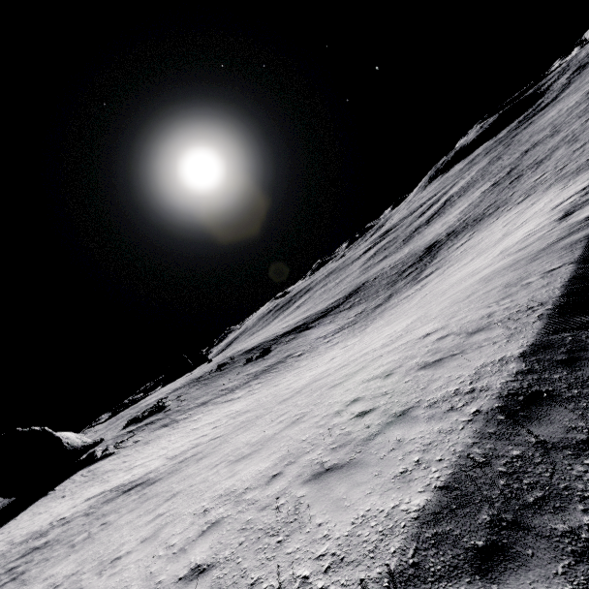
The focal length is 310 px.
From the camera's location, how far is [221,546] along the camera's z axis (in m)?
4.85

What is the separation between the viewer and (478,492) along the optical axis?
362 cm

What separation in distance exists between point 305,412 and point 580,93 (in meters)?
89.3

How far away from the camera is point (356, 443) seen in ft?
19.4

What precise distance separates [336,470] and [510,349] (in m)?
4.49

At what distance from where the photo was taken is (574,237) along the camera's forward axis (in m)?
12.8

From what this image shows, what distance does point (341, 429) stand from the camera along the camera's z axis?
6822 mm

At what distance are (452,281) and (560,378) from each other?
1813 cm

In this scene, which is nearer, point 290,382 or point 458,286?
point 458,286

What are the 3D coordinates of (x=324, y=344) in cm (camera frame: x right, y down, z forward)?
(320, 542, 3322)

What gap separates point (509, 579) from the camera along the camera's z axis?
275 cm

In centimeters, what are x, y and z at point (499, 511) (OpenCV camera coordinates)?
(226, 240, 335)

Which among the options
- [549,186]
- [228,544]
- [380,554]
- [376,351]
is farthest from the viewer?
[549,186]

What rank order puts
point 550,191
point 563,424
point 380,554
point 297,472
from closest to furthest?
point 380,554 → point 563,424 → point 297,472 → point 550,191

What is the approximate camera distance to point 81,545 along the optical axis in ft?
30.0

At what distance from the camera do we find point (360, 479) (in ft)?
15.6

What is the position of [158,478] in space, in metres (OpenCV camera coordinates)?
(-5.53, 7.48, 12.55)

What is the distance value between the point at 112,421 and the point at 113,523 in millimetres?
47051

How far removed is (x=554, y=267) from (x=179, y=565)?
13202mm

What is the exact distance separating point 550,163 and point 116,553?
49864 millimetres

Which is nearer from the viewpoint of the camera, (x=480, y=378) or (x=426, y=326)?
(x=480, y=378)

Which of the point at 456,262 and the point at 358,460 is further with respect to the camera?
the point at 456,262

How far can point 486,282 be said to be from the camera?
1374 centimetres
